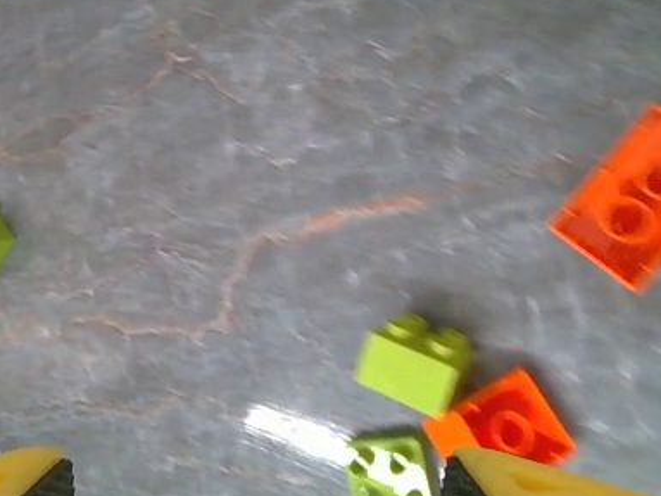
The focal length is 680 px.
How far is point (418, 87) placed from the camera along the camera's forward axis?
0.259 m

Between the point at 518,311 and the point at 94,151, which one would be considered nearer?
the point at 518,311

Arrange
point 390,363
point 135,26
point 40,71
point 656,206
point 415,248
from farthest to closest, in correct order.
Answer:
point 40,71 → point 135,26 → point 415,248 → point 390,363 → point 656,206

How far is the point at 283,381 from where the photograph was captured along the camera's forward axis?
0.947 ft

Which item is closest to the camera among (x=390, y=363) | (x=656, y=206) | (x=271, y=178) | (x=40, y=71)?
(x=656, y=206)

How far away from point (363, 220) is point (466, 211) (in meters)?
0.040

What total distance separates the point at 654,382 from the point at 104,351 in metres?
0.238

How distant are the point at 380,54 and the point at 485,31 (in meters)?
0.040

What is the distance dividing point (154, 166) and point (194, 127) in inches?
1.13

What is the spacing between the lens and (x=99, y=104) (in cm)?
32.2

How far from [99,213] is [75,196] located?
0.019m

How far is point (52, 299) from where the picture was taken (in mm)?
341

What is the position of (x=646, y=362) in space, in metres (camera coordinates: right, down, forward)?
(0.103, 0.037, 0.234)

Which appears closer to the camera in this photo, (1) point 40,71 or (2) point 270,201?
(2) point 270,201

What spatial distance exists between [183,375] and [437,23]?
7.37 inches

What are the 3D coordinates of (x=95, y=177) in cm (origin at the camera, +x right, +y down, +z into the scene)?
(-11.7, -3.5, 32.5)

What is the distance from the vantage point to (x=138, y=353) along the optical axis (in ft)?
1.049

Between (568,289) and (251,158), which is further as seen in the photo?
(251,158)

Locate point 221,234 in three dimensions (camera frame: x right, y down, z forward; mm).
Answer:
(-49, -6, 297)

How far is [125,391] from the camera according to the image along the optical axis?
32.4cm

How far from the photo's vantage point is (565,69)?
238 millimetres

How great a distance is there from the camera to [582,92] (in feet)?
0.776

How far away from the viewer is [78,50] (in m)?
0.326
